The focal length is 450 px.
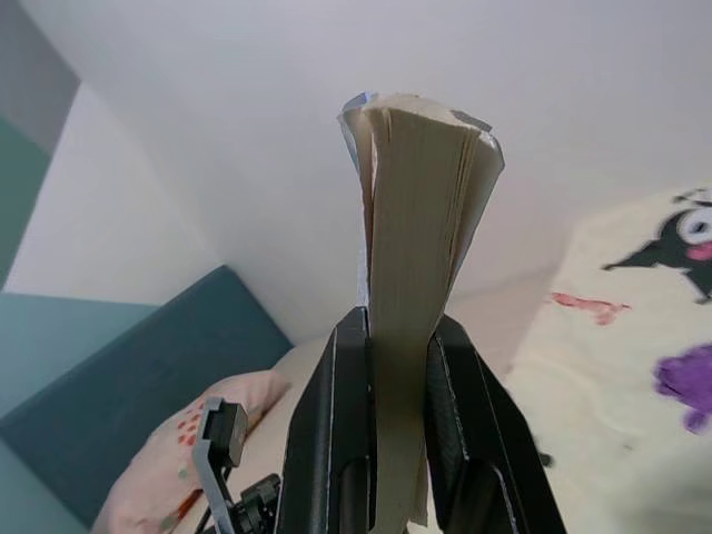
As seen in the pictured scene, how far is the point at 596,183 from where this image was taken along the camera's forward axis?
0.836 metres

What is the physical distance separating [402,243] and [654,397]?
0.520m

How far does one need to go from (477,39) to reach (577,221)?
39.8 centimetres

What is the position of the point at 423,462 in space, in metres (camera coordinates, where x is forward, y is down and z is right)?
(0.091, 0.041, 0.014)

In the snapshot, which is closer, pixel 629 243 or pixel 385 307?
pixel 385 307

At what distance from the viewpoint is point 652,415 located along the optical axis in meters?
0.453

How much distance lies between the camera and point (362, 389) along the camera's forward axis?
73 millimetres

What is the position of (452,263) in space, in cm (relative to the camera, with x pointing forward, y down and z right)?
(8.2, 0.0, 1.8)

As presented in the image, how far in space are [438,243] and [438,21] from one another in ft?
2.924

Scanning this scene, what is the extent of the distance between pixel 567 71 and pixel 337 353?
0.878m

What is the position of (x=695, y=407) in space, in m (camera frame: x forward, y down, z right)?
(0.434, 0.142, 0.330)

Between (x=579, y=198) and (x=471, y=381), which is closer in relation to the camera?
(x=471, y=381)

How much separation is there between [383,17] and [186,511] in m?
1.199

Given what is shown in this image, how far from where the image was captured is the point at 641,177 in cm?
79.7

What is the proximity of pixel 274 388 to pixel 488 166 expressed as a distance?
1.256 metres

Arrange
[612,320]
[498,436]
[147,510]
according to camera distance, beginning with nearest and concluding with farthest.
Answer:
[498,436]
[612,320]
[147,510]

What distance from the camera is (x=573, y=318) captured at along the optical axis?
71.9 centimetres

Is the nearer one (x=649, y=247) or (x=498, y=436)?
(x=498, y=436)

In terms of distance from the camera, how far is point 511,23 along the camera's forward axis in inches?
31.29

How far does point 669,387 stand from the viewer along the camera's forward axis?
47.4cm

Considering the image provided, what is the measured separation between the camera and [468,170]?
0.261 ft

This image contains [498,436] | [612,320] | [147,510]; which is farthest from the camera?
[147,510]

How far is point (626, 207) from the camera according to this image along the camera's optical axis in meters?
0.830
